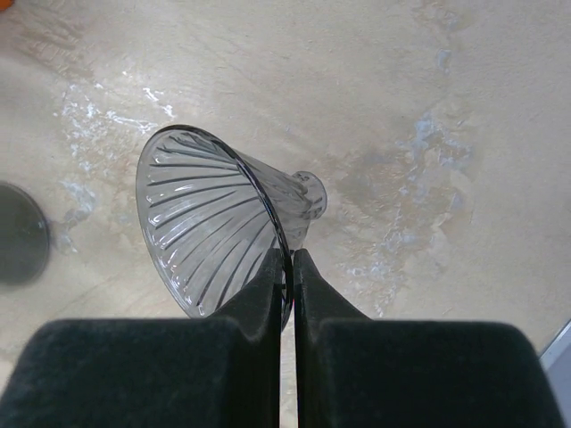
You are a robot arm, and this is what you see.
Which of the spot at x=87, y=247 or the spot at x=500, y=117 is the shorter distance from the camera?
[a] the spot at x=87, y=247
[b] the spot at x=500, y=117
[b] the spot at x=500, y=117

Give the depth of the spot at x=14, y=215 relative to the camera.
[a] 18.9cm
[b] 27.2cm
[b] 27.2cm

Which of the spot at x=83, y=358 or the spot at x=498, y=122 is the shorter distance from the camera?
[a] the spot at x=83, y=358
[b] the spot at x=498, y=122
[a] the spot at x=83, y=358

